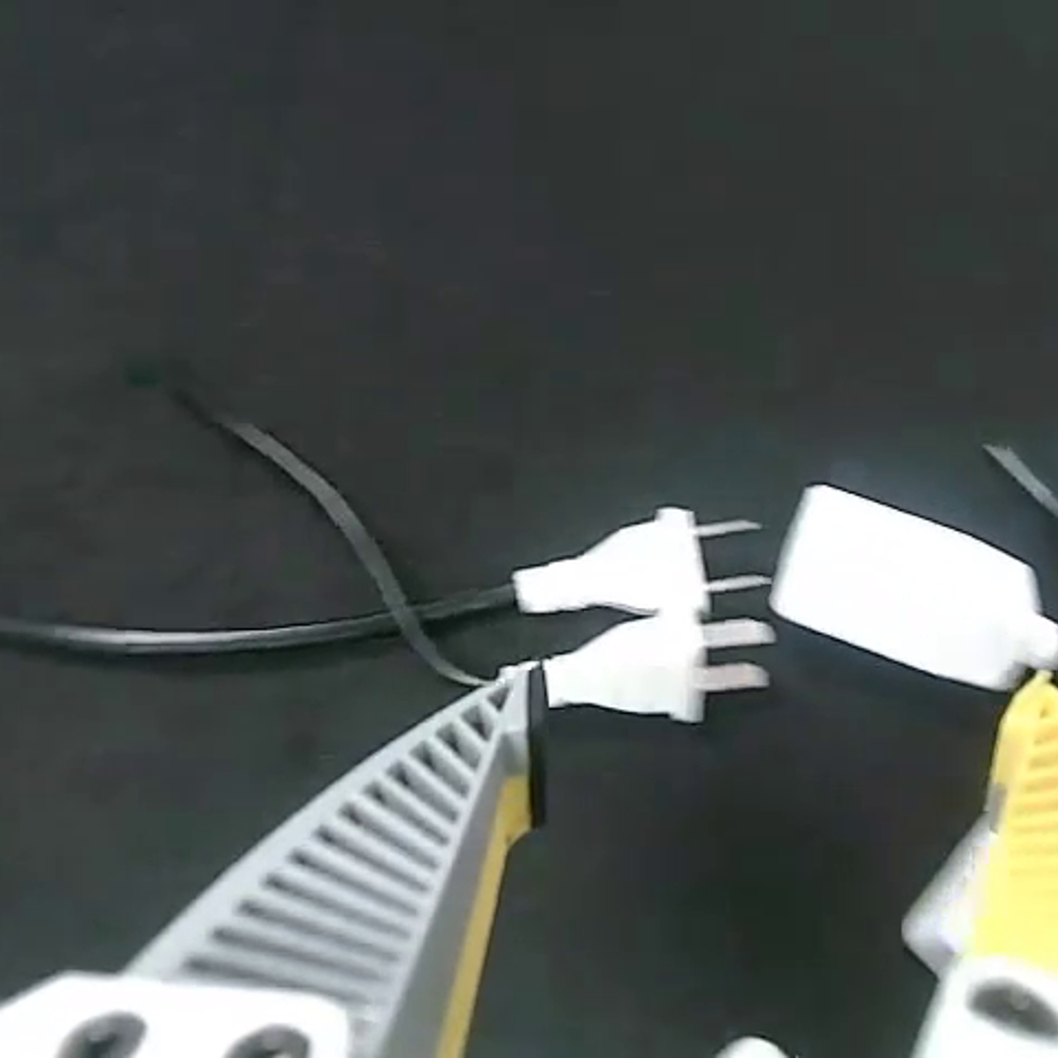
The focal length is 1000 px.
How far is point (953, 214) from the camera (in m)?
0.28
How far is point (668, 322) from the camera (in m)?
0.26
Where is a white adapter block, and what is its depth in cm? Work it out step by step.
Location: (904, 587)
Opposite edges: (900, 664), (950, 528)
Apparent size = √((950 - 900)² + (664 - 528)²) = 145 px
Actual size ≈ 3.2 cm
Depth = focal length · actual size / apparent size = 1000 · 3.2 / 145 = 22.1 cm
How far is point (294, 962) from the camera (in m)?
0.08
